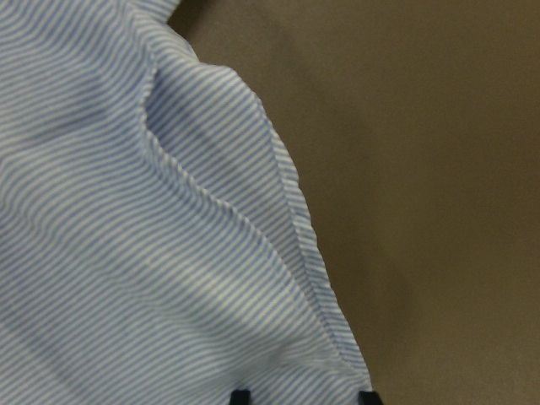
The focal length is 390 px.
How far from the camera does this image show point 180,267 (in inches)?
5.30

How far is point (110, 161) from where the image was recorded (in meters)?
0.139

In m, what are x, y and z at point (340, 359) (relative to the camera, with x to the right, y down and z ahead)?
(0.025, 0.058, 0.143)

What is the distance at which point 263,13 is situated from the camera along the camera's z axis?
0.517ft

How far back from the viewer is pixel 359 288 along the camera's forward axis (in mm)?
161

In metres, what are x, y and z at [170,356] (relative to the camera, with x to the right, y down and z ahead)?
(-0.037, 0.056, 0.142)

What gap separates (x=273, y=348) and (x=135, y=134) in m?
0.089

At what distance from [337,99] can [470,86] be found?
5.6 cm

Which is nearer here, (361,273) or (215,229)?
(215,229)

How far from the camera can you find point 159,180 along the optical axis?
13.9cm

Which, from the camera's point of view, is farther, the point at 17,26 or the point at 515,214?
the point at 515,214

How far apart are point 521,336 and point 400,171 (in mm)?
87

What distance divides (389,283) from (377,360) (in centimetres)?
3.3

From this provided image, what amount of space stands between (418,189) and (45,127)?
14.4 cm

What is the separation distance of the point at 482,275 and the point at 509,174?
0.144 ft

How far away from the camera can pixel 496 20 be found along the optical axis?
161 mm

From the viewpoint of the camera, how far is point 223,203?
0.136 metres

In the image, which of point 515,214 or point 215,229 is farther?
point 515,214

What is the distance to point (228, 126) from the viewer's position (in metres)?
0.135

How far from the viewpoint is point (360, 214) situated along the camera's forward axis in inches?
6.33

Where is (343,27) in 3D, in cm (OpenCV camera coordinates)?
(3.0, -7.1, 15.9)
